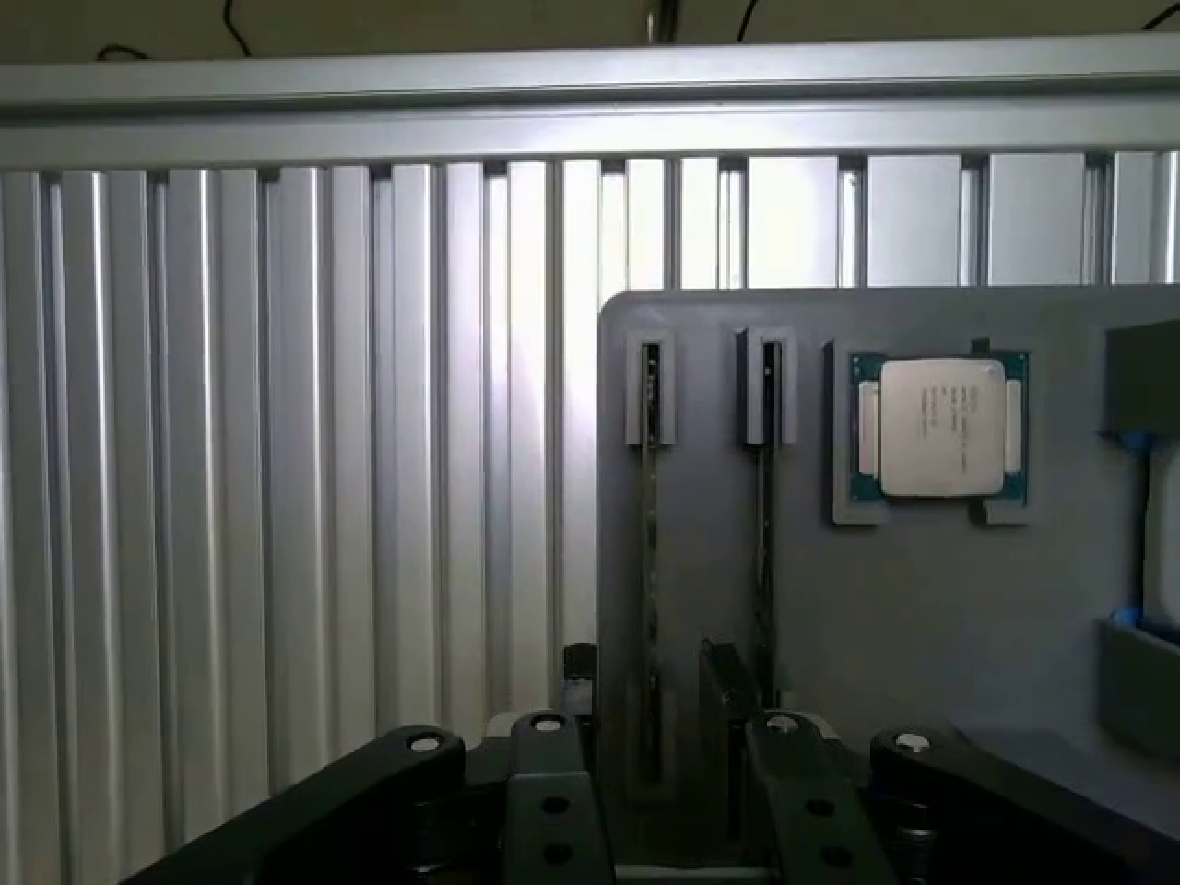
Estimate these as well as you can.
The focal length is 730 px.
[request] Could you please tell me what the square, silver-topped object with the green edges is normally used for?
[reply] It is a computer processor, normally used to carry out a computer's instructions and calculations.
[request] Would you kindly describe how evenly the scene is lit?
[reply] The lighting is uneven, with a bright glare on the metal surface near the top centre and darker areas towards the bottom.
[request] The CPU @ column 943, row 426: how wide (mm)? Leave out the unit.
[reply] 51
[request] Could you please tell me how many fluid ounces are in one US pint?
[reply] There are 16 US fluid ounces in one US pint.
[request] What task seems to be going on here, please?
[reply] Robotic handling of computer parts
